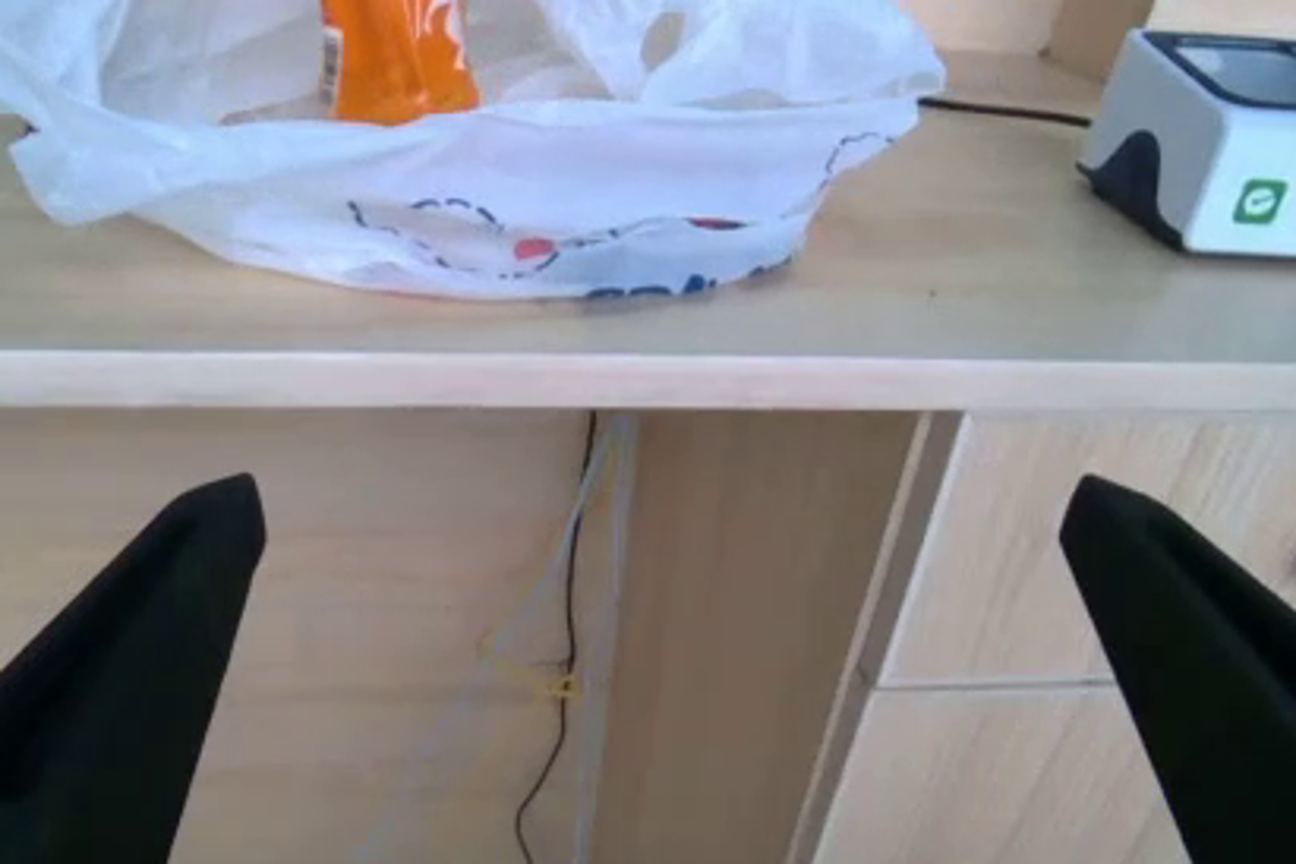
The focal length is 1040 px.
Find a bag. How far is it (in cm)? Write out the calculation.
Position in the image: (502, 200)
Endpoints: (26, 130), (909, 130)
Span in the image = 909 - 26 = 883 px
Real span ≈ 30.7 cm
Distance from the camera = focal length · real span / span in the image = 1040 · 30.7 / 883 = 36.2 cm
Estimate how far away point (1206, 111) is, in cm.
41.0
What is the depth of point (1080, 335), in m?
0.355
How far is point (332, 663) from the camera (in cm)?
102.1
